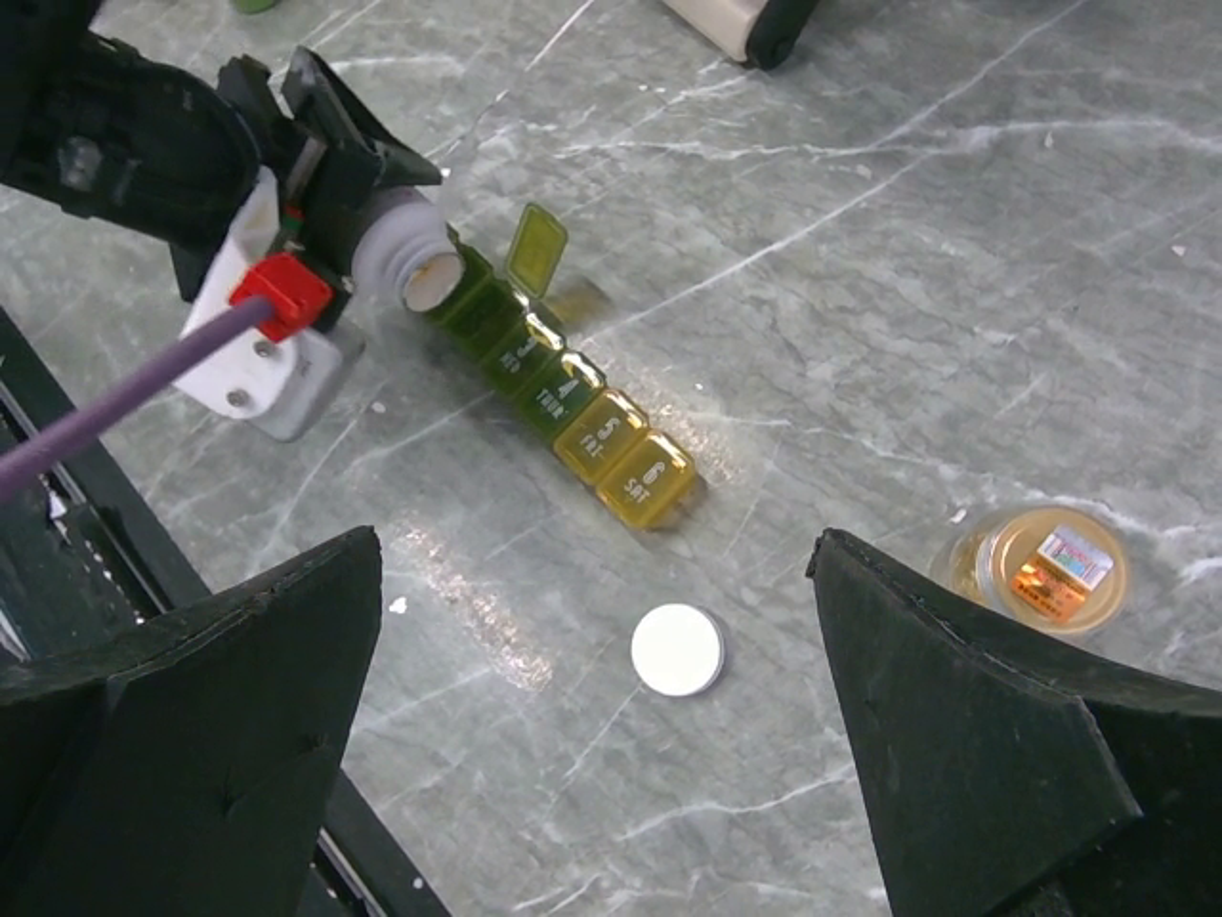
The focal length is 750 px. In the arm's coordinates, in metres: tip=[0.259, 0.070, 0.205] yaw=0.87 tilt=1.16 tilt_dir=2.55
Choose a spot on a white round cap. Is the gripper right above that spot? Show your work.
White round cap: at (678, 650)
Spot straight below the gripper: (721, 614)
Gap right in the picture ≈ -0.017 m
Gap up in the picture ≈ -0.016 m
Picture right, in the arm's axes = (cos(yaw), sin(yaw)) = (cos(0.87), sin(0.87)) = (0.645, 0.764)
Picture up, in the arm's axes = (-sin(yaw), cos(yaw)) = (-0.764, 0.645)
Move = gap right · picture right + gap up · picture up = -0.017 · (0.645, 0.764) + (-0.016) · (-0.764, 0.645) = (0.001, -0.023) m
New position = tip + move = (0.259, 0.070) + (0.001, -0.023) = (0.260, 0.047) m
Length of the move = √(0.001² + (-0.023)²) = 0.023 m
Lined up (within 0.02 m)? 0.023 ≥ 0.02, so no
